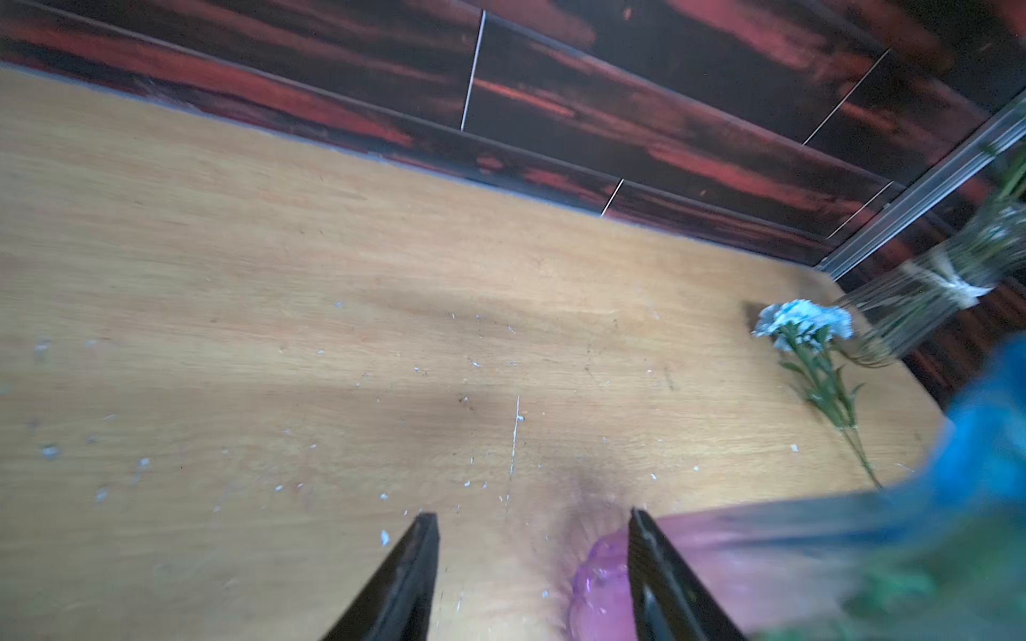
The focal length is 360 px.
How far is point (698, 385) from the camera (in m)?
0.367
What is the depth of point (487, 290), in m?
0.344
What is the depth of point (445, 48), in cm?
34.8
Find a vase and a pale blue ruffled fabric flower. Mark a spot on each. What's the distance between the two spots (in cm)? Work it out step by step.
Vase: pixel (938, 283), depth ≈ 44.2 cm
Pale blue ruffled fabric flower: pixel (799, 312), depth ≈ 43.4 cm
Offset in the image plane ≈ 18.1 cm
Depth offset = 44.2 - 43.4 = 0.8 cm
Straight-line distance = sqrt(offset in the image plane^2 + depth offset^2) = sqrt(18.1^2 + 0.8^2) = 18.1 cm
